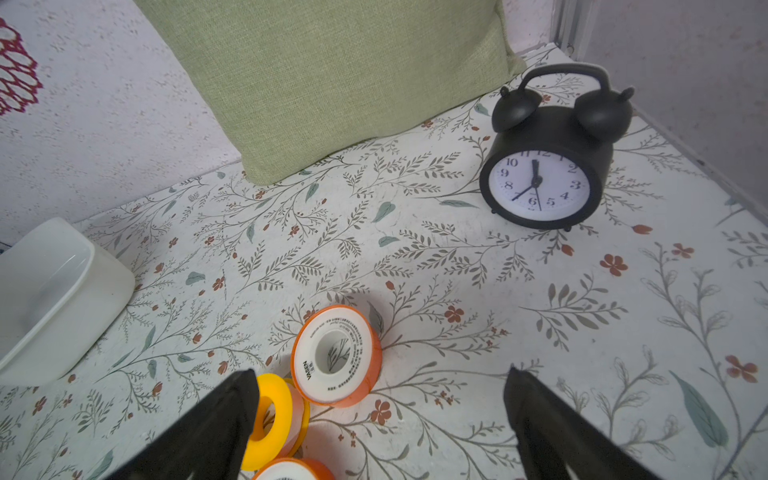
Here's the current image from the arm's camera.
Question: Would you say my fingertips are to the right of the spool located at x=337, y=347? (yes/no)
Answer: yes

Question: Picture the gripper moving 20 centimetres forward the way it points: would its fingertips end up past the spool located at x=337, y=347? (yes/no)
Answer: yes

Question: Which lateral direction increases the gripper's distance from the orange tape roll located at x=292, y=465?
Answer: right

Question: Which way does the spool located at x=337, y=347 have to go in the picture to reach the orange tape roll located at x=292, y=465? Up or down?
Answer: down

